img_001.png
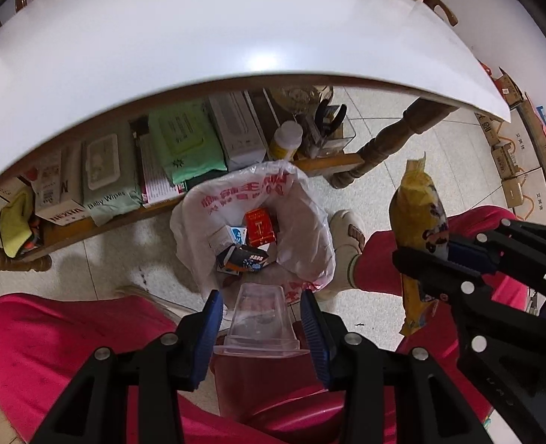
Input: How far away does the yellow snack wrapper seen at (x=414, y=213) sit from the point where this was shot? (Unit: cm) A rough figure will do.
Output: 9 cm
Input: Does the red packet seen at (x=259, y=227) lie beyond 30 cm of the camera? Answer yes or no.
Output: yes
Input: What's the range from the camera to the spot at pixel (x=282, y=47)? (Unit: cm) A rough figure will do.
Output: 8 cm
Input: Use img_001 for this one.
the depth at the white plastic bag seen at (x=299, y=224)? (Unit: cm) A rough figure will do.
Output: 44 cm
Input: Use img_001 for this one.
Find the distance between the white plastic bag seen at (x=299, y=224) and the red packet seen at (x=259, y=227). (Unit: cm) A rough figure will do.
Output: 12 cm
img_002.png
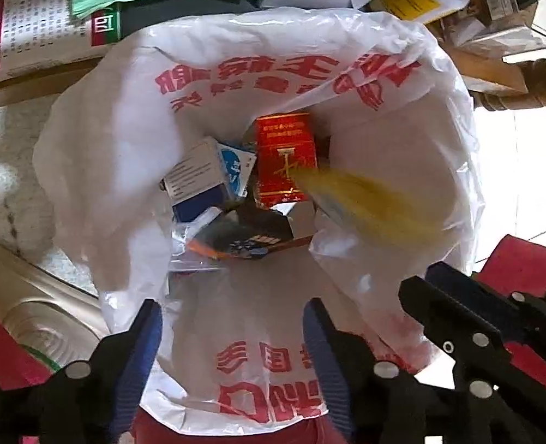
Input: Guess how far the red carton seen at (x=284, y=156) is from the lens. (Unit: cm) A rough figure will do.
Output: 32 cm
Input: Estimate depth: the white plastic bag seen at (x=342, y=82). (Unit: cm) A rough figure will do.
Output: 22 cm
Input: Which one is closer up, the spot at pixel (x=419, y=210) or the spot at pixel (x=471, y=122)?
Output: the spot at pixel (x=471, y=122)
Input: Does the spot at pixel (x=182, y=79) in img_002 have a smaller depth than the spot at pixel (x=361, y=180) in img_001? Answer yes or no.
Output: yes
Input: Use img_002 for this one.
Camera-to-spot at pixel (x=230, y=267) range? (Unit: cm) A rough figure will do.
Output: 33 cm
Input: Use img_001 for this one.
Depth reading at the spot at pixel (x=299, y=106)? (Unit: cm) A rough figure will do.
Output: 43 cm
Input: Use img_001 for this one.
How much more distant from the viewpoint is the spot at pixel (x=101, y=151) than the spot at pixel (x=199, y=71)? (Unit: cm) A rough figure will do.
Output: 23 cm
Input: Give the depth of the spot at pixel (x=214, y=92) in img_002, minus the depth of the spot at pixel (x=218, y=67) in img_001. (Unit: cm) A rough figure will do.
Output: 15 cm
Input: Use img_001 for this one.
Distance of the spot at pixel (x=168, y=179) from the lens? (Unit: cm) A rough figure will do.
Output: 37 cm
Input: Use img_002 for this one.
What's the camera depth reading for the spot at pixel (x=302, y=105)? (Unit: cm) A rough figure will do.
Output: 29 cm
